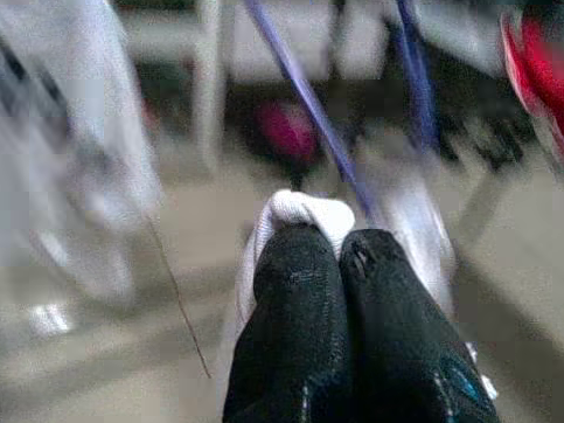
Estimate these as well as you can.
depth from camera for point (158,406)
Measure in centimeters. I'd say 88.4 cm.
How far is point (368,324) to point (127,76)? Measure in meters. My estimate is 0.568 m.
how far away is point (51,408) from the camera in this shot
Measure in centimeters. It's roughly 85.3 cm from the lens.
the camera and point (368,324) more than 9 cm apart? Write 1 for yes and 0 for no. 0
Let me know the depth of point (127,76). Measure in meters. About 0.571 m.
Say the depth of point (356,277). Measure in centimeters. It's about 7.8 cm away.
